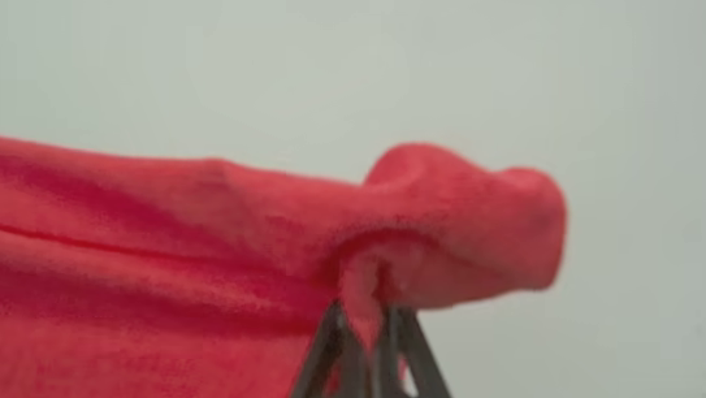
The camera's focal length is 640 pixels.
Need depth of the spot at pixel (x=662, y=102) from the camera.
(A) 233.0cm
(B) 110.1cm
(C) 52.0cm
(C)
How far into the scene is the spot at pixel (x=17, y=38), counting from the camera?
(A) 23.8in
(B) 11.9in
(A)
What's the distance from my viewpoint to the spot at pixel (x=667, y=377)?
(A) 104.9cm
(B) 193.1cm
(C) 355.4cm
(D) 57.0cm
(D)
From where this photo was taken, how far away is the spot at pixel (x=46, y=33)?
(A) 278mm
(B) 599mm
(B)
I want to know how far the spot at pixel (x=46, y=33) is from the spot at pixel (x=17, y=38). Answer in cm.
3.0cm
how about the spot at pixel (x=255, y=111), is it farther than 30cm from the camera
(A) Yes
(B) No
(A)
